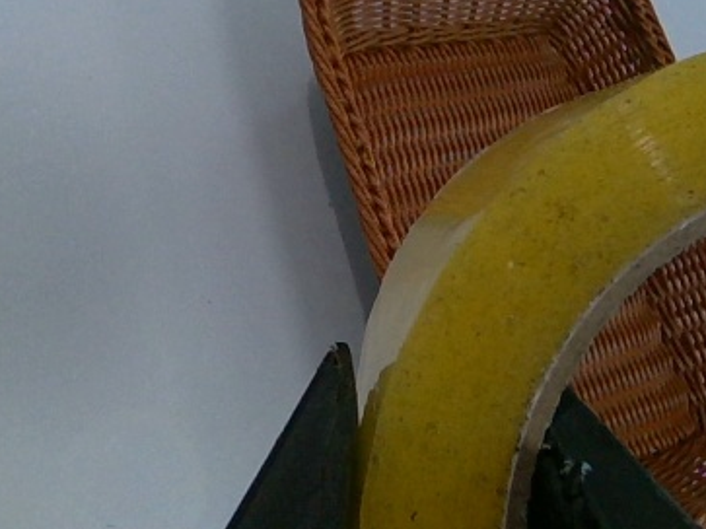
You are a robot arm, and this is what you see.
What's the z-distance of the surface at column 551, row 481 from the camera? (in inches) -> 3.1 in
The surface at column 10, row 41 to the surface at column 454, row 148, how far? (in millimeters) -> 251 mm
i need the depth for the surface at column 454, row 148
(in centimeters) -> 46.5 cm
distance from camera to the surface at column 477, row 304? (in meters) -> 0.078 m
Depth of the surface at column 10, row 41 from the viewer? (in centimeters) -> 38.4 cm
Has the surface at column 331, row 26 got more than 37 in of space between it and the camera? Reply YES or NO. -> NO
